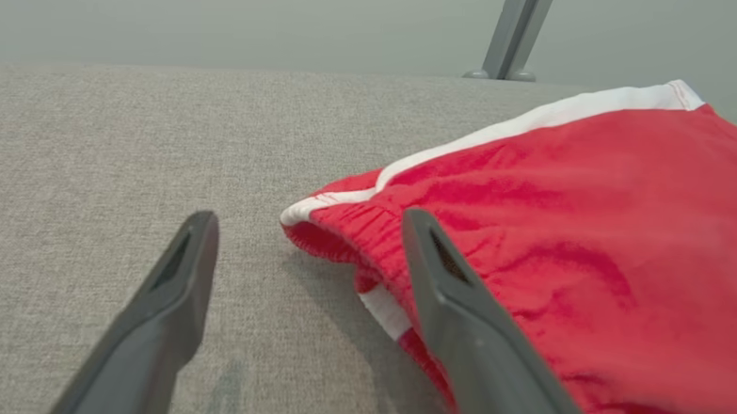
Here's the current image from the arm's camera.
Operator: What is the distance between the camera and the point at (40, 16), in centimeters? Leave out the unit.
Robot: 49.6
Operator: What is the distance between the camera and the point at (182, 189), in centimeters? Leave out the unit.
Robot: 20.1
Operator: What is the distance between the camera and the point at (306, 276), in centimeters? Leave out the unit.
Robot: 17.6
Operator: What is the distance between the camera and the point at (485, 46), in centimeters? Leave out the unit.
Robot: 63.1
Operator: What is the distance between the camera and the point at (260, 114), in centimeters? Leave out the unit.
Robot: 26.3
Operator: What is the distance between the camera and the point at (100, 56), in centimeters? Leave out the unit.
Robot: 54.3
